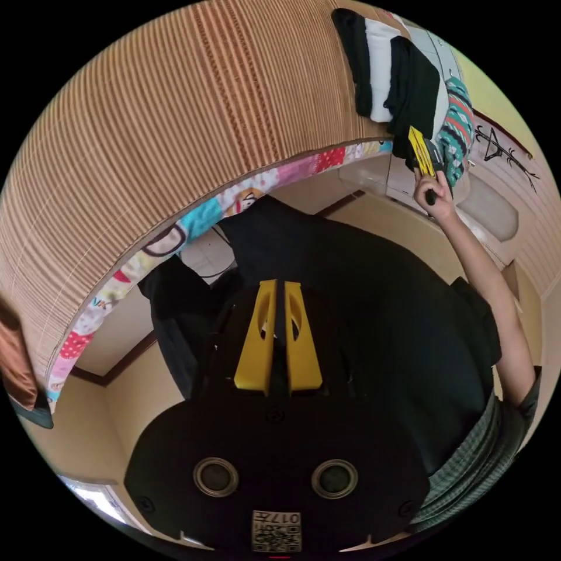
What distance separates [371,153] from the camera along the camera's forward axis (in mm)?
409

